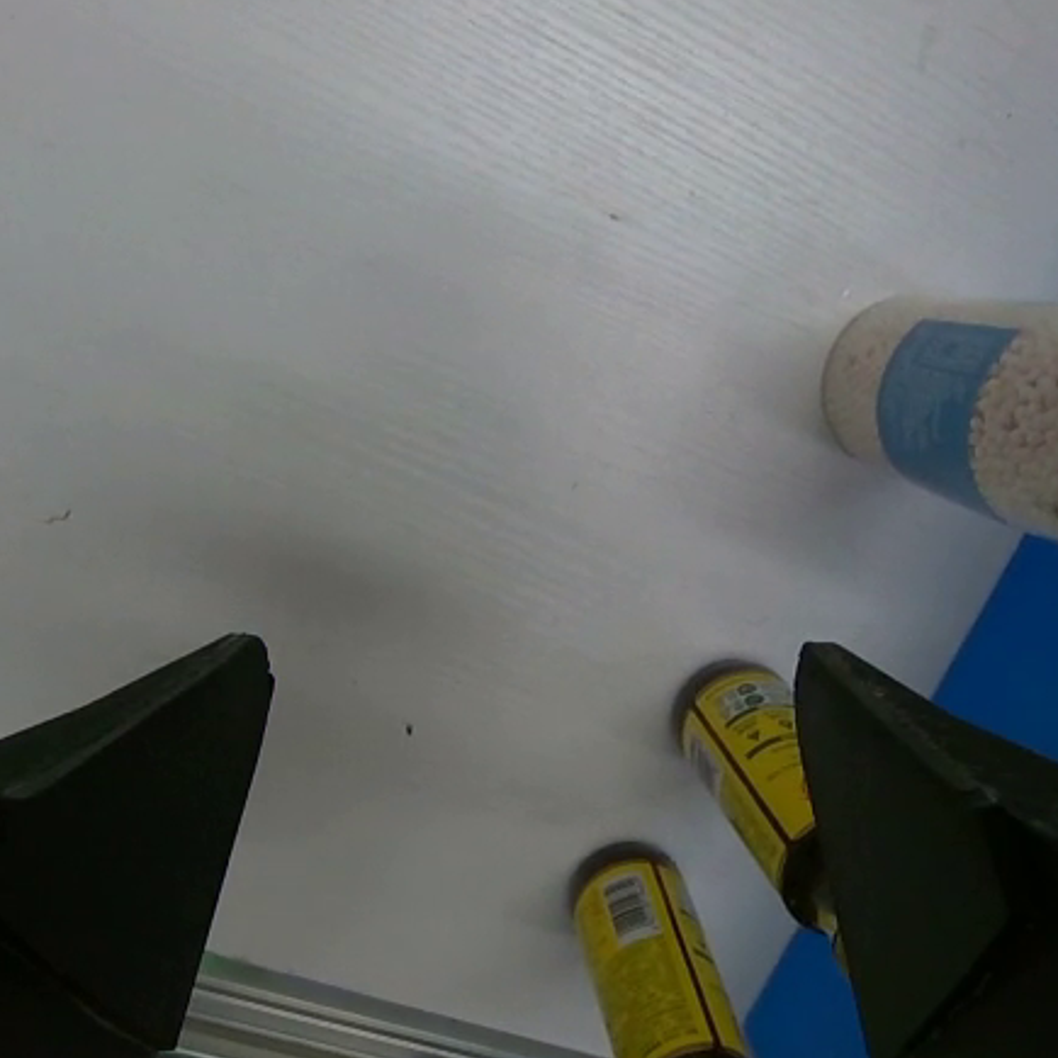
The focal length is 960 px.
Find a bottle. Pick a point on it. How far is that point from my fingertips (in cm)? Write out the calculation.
Where the fingertips would meet: at (526, 661), depth ≈ 14.9 cm
Bottle: at (672, 1030), depth ≈ 27.4 cm
Forward = object depth - fingertip depth = 27.4 - 14.9 = 12.5 cm
Right of the fingertips ≈ 3.8 cm
Down from the fingertips ≈ 12.0 cm
Straight-line distance = √(forward² + right² + down²) = √(12.5² + 3.8² + 12.0²) = 17.7 cm
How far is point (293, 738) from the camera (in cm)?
33.0
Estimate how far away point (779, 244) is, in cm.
30.7
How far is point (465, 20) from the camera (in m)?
0.28
